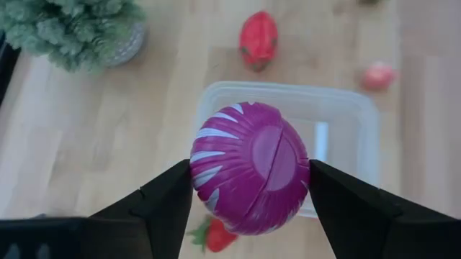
(1) How wide do my fingers need to spread to hold the magenta striped ball?
A: 2.5 cm
B: 4.7 cm
Solution: B
(2) Is the magenta striped ball nearer to the camera than the small red strawberry near x=212, y=236, or the other way round?
A: the magenta striped ball
B: the small red strawberry
Solution: A
(3) Could you work out the distance between the magenta striped ball near x=250, y=161 and the small red strawberry near x=212, y=236?
A: 10.1 cm
B: 18.2 cm
Solution: B
